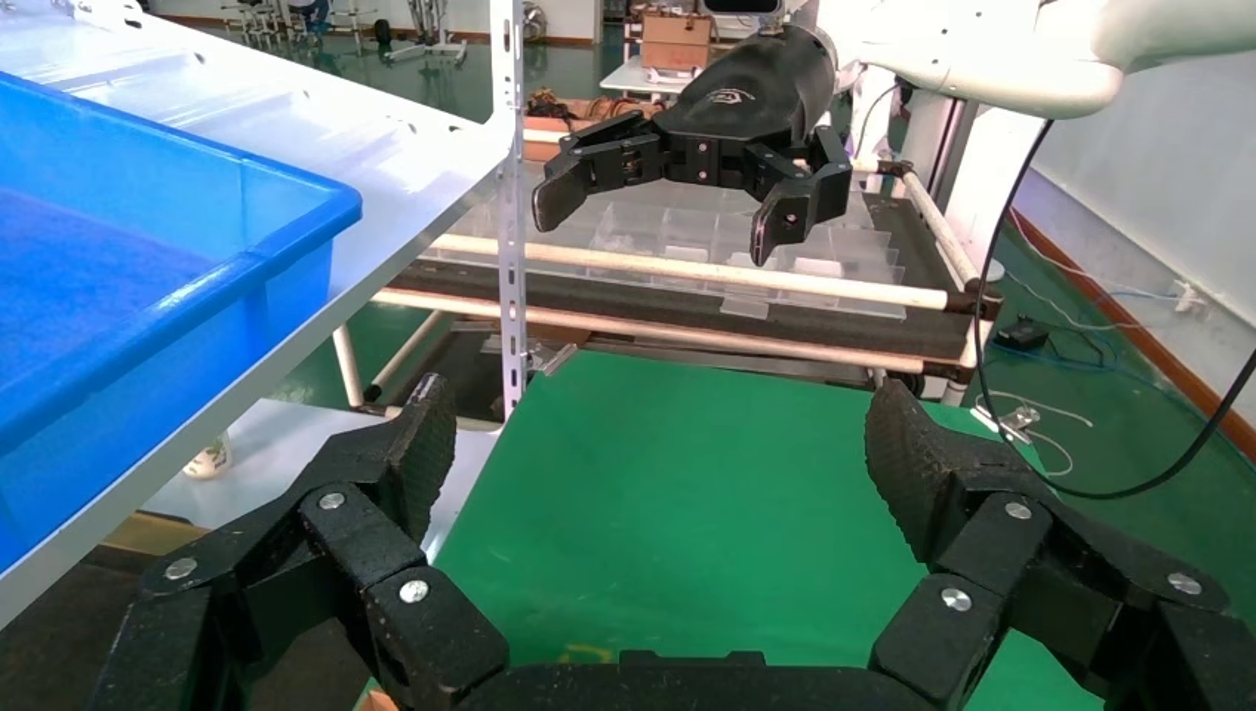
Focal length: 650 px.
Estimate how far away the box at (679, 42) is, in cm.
264.9
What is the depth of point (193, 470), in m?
0.66
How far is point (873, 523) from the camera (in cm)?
58.2
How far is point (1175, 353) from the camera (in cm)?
192.0
